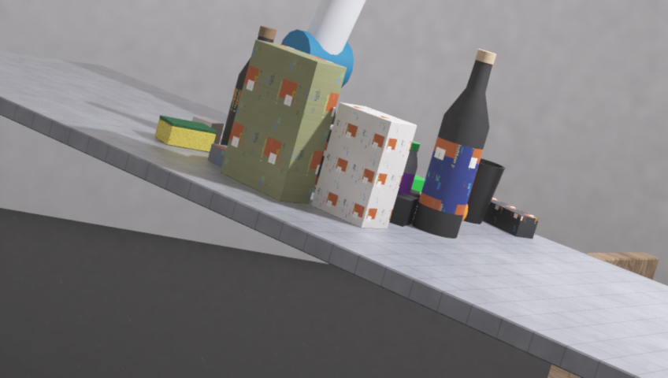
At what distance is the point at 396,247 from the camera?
195.6 centimetres

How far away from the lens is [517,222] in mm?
2347

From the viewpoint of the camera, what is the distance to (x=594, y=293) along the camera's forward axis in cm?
203.0

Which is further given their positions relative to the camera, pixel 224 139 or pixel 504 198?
pixel 504 198

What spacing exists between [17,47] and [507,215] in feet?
9.301

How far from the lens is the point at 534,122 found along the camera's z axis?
223.06 inches

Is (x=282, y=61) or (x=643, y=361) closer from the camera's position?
(x=643, y=361)

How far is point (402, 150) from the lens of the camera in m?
2.045

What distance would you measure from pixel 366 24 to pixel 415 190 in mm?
2824

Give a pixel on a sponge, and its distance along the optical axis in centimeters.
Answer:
(185, 134), 229.3 centimeters

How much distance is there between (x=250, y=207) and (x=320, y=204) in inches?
6.40

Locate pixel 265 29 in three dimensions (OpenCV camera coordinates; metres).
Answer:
(-0.120, -0.278, 2.343)

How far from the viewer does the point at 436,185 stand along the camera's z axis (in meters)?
2.136

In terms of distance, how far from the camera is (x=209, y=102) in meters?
5.085

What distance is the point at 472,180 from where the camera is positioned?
7.047ft

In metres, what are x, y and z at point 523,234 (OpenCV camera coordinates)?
(0.332, 0.079, 2.355)

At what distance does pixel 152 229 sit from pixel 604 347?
359.0 cm

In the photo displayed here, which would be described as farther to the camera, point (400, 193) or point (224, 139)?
point (224, 139)
